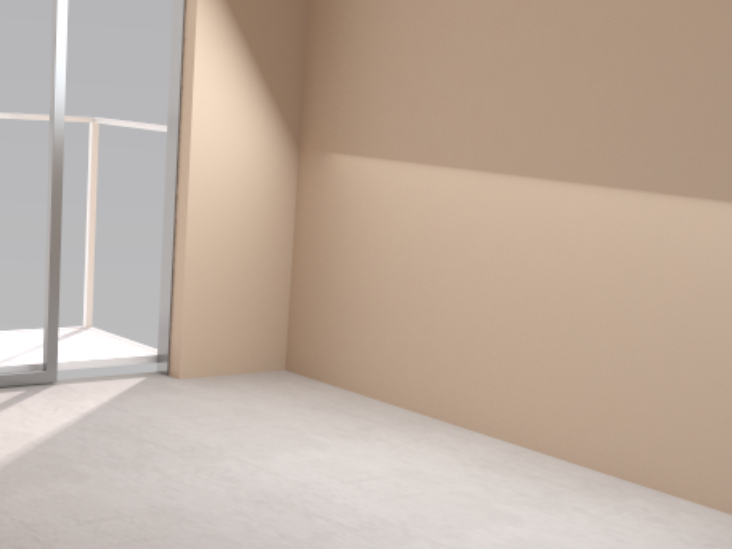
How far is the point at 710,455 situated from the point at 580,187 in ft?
3.56

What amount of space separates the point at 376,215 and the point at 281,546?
229 centimetres

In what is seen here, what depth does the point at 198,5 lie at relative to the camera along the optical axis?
6.04 metres

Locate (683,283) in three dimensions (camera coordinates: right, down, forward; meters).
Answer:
(1.08, 0.03, 4.85)

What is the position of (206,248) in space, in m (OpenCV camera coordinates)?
(-0.70, -0.11, 6.23)

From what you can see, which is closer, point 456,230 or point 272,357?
point 456,230

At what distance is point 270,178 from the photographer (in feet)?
21.0

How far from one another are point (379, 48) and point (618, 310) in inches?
65.5

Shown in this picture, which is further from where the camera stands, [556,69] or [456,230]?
[456,230]

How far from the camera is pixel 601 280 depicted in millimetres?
5134

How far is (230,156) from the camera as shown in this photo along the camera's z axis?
6244 mm

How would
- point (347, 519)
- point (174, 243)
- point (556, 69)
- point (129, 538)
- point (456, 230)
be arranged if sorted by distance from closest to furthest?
point (129, 538) < point (347, 519) < point (556, 69) < point (456, 230) < point (174, 243)

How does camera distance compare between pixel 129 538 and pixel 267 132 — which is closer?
pixel 129 538

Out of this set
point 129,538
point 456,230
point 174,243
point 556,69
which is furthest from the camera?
point 174,243

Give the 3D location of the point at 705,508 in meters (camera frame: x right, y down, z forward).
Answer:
(1.15, 0.79, 4.78)

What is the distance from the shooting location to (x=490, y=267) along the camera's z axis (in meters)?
5.56

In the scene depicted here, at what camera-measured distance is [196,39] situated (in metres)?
6.06

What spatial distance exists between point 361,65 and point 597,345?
1730 mm

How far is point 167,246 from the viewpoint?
246 inches

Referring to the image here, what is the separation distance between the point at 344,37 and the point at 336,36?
0.06 m

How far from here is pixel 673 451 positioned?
16.1 ft

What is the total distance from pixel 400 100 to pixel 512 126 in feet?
2.16

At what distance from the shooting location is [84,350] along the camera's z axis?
6332mm
